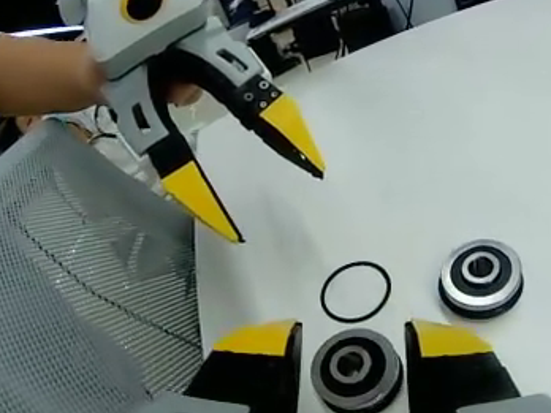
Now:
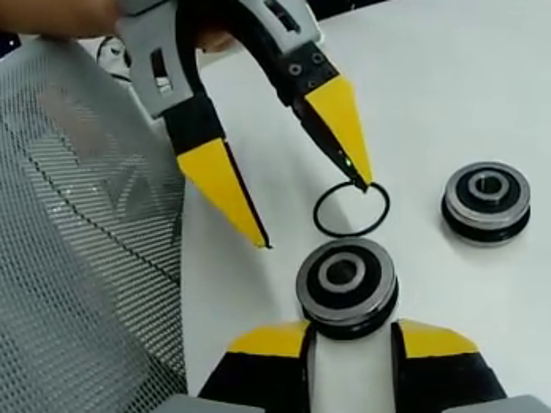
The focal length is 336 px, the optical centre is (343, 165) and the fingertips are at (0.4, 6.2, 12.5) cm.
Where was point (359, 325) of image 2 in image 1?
[371, 407]
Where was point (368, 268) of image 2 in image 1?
[373, 359]
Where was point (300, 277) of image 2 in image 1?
[314, 365]
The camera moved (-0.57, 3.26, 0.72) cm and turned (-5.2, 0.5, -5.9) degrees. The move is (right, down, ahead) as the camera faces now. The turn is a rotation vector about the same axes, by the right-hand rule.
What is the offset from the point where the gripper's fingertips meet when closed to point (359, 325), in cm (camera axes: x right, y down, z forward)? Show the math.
In image 1: (371, 407)
Lens distortion: too large to triangulate
Depth by eye ≈ 11.8 cm
Right of the camera ≈ 0.6 cm
Down from the camera ≈ 6.1 cm
From the fingertips = (right, down, depth) - fingertips = (0.6, 6.1, 11.8) - (0.4, 6.2, 12.5) = (0.2, -0.1, -0.7) cm
Would the fingertips close on that exact spot? yes
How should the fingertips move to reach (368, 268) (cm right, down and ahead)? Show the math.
In image 1: (373, 359)
Lens distortion: too large to triangulate
Depth by eye ≈ 13.1 cm
Right of the camera ≈ 1.0 cm
Down from the camera ≈ 4.2 cm
From the fingertips = (right, down, depth) - fingertips = (1.0, 4.2, 13.1) - (0.4, 6.2, 12.5) = (0.6, -2.0, 0.6) cm
Would the fingertips close on that exact spot? no
